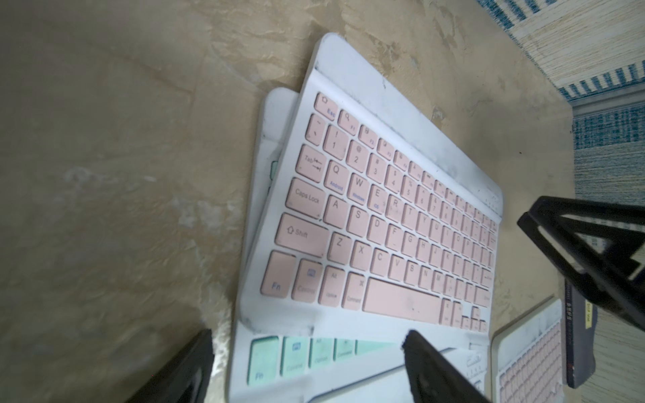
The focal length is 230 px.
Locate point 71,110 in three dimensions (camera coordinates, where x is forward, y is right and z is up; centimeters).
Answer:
(7.5, -8.0, 2.7)

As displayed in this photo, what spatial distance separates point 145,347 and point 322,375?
0.279ft

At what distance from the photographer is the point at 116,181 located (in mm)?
80

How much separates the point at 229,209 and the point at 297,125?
0.162 feet

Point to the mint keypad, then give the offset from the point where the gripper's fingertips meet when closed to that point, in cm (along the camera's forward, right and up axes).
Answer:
(297, 355), offset (1.5, -0.7, -2.3)

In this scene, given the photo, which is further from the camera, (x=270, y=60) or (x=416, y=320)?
(x=416, y=320)

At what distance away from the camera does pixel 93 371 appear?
0.077 meters

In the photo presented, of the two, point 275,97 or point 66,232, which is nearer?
point 66,232

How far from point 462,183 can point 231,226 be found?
0.194m

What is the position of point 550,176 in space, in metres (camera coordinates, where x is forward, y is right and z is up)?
(0.363, 0.386, 0.028)

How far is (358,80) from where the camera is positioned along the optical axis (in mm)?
136

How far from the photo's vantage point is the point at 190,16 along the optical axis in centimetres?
9.2

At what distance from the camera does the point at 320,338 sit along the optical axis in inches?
4.61

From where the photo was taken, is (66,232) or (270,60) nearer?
(66,232)

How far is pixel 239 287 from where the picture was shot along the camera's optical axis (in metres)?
0.097

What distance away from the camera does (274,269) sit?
10.0 centimetres

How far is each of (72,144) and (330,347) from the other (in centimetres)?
13.7

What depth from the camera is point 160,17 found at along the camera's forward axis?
8.7 centimetres
